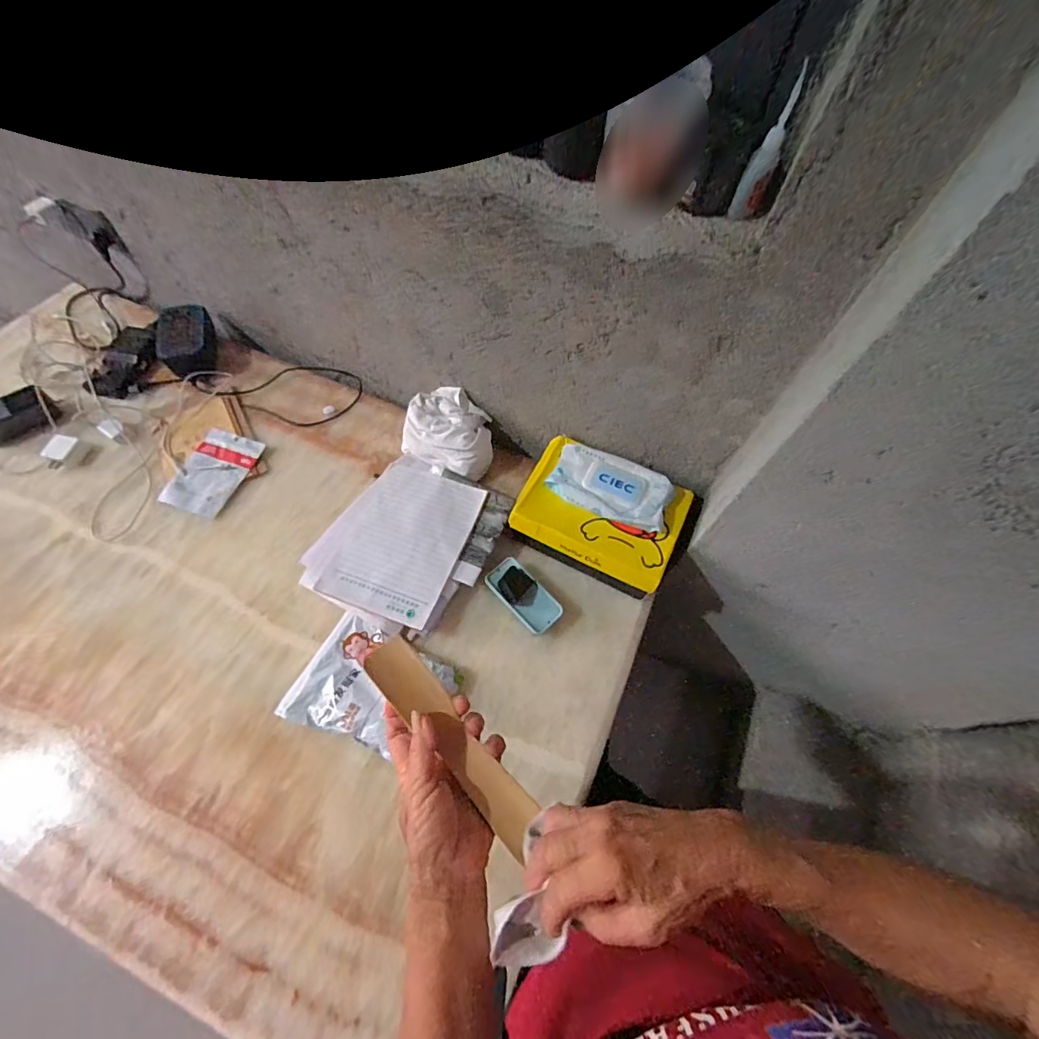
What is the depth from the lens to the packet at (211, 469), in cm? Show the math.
Opposite edges: (242, 436), (180, 510)
True span parallel to the image plane ≈ 17.5 cm
Span in pixels = sqrt((242 - 180)^2 + (510 - 436)^2) = 97 px
Focal length ≈ 480 px
Depth = focal length * true span / span in pixels = 480 * 17.5 / 97 = 86.6 cm
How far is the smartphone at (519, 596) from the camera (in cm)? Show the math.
Opposite edges: (495, 567), (553, 626)
True span parallel to the image plane ≈ 13.2 cm
Span in pixels = sqrt((553 - 495)^2 + (626 - 567)^2) = 83 px
Depth = focal length * true span / span in pixels = 480 * 13.2 / 83 = 76.3 cm
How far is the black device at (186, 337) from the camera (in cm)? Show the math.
Opposite edges: (186, 304), (186, 378)
True span parallel to the image plane ≈ 14.8 cm
Span in pixels = 378 - 304 = 74 px
Depth = focal length * true span / span in pixels = 480 * 14.8 / 74 = 96.0 cm
